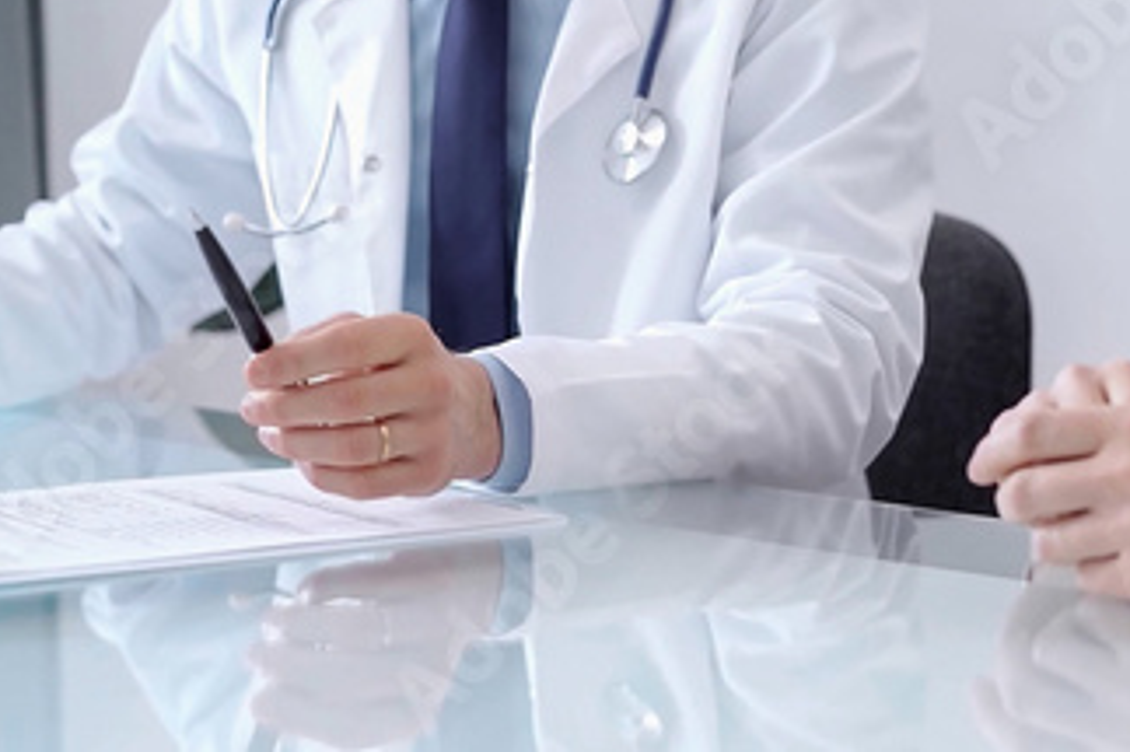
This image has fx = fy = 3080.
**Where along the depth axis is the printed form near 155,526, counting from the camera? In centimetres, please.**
About 116.4 cm.

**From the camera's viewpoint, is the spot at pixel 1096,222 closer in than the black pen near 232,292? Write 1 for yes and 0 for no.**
0

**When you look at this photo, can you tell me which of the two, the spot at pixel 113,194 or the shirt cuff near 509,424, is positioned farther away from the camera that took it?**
The spot at pixel 113,194.

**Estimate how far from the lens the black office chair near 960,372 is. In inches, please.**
About 66.4 in.

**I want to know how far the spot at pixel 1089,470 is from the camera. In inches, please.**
About 42.6 in.

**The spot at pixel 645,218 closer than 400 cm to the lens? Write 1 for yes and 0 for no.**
1

